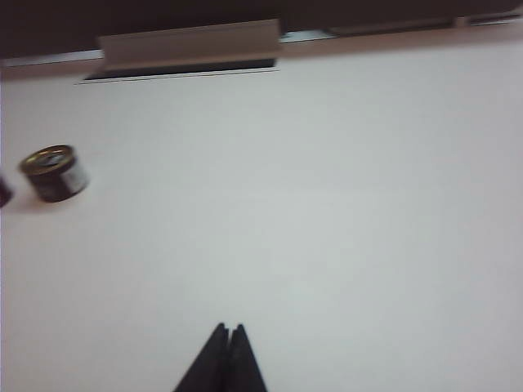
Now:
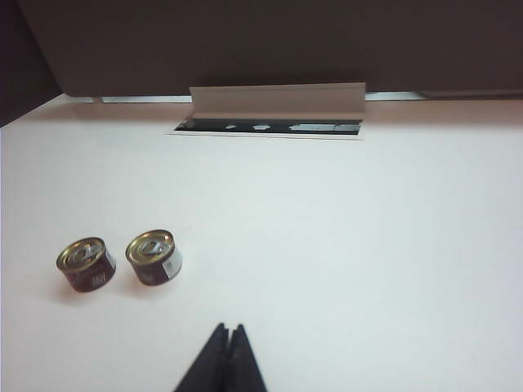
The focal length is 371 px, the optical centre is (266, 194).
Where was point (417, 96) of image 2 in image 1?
[330, 35]
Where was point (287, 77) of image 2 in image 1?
[200, 21]
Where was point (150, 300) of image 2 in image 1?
[51, 214]
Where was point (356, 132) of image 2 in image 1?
[272, 65]
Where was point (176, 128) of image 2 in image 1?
[85, 79]
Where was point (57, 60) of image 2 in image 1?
out of view
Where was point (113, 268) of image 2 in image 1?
[9, 193]
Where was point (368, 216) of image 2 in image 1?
[282, 122]
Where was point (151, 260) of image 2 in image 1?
[48, 170]
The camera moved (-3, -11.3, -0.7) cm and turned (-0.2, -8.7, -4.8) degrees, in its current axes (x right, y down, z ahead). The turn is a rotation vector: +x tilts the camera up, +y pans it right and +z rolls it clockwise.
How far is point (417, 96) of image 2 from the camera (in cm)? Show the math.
Match in image 1: (330, 35)
Lens distortion: small
With the camera's turn undone = (330, 35) rotated by (0.2, 8.7, 4.8) degrees = (404, 35)
Shift in y = 35 - 96 = -61 px
Pixels from centre = 35 - 194 = -159 px
Depth = (focal length * move down - pixels from centre * move ahead) / shift = (371 * (-11.3) - (-159) * (-0.7)) / (-61) = (-4192.3 - 111.3) / (-61) = -4303.6 / (-61) = 70.6 cm
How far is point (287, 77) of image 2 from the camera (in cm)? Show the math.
Match in image 1: (200, 21)
Lens distortion: small
With the camera's turn undone = (200, 21) rotated by (0.2, 8.7, 4.8) degrees = (271, 19)
Shift in y = 19 - 77 = -58 px
Pixels from centre = 19 - 194 = -175 px
Depth = (focal length * move down - pixels from centre * move ahead) / shift = (371 * (-11.3) - (-175) * (-0.7)) / (-58) = (-4192.3 - 122.5) / (-58) = -4314.8 / (-58) = 74.4 cm
